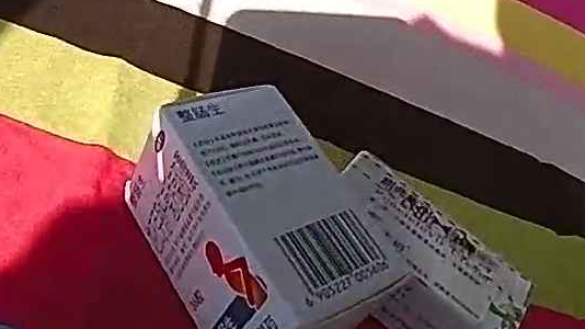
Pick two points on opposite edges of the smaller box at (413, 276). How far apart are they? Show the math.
Physical size ≈ 3.8 cm
Endpoints: (379, 320), (455, 224)
Apparent size = √((455 − 379)² + (320 − 224)²) = 122 px
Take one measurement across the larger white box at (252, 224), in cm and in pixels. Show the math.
Physical size ≈ 5.4 cm
Endpoints: (167, 275), (342, 171)
Apparent size = √((342 − 167)² + (275 − 171)²) = 204 px
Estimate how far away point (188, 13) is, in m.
0.27
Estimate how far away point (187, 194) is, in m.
0.16
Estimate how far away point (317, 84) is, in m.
0.27
